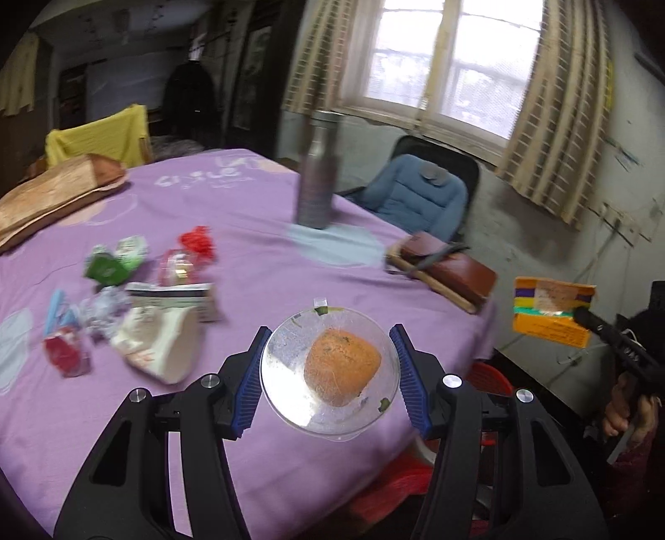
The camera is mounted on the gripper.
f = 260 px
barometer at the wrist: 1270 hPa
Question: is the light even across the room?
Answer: no, the window is very bright while the back left of the room is quite dark.

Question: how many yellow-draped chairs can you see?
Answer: there's one, at the back left.

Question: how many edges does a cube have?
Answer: a cube has 12 edges.

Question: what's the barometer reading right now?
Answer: 1270 hPa

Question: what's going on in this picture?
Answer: a black gripper holds a clear round container with something orange-brown in it, over a table with a purple cloth and assorted litter in a room with a curtained window.

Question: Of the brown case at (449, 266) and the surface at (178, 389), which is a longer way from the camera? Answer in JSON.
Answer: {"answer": "brown case at (449, 266)"}

